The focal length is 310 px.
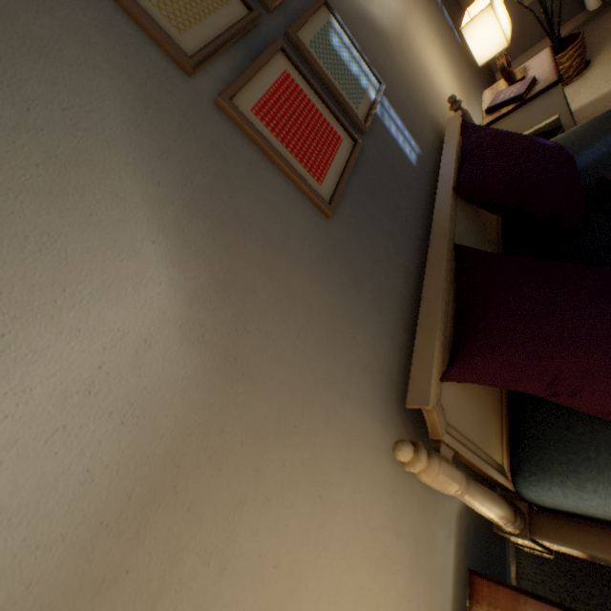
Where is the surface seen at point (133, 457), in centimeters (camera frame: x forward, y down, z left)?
(41, 20, 23)

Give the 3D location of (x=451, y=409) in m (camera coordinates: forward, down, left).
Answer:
(0.80, 0.27, -0.38)

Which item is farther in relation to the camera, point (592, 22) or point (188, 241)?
point (592, 22)

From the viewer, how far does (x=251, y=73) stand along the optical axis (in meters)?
0.70

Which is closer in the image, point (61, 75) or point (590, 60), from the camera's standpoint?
point (61, 75)

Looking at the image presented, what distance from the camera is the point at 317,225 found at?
75 centimetres

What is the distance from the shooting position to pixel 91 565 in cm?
36

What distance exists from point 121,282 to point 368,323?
561mm

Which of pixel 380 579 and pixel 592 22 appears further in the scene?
pixel 592 22

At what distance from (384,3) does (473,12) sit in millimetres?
601

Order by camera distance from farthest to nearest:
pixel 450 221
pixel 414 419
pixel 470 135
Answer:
pixel 470 135
pixel 450 221
pixel 414 419

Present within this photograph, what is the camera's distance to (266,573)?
48cm

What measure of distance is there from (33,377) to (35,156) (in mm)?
295

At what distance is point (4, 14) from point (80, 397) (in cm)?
54

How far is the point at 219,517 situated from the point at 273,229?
1.72 ft

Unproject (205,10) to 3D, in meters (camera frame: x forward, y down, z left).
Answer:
(0.66, -0.64, 0.22)

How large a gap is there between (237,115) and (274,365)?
520 mm

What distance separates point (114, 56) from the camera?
0.52 metres

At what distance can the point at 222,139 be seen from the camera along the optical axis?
63 centimetres

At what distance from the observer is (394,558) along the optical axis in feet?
2.19

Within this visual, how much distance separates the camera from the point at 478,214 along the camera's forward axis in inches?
52.5

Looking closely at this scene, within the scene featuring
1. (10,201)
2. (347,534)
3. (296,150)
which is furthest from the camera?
(296,150)

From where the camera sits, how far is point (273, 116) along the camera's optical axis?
2.39 ft
